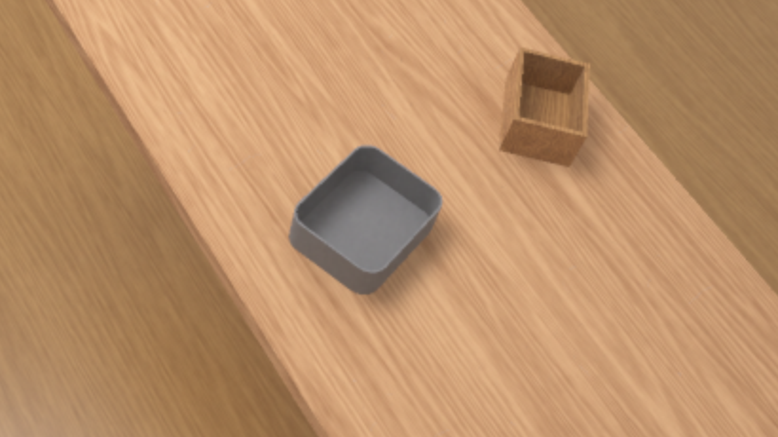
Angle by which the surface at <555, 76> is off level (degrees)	90°
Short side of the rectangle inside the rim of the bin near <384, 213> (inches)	5 in
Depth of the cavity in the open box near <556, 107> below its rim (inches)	2 in
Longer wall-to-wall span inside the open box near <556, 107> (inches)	4 in
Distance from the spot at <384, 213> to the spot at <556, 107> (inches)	12 in
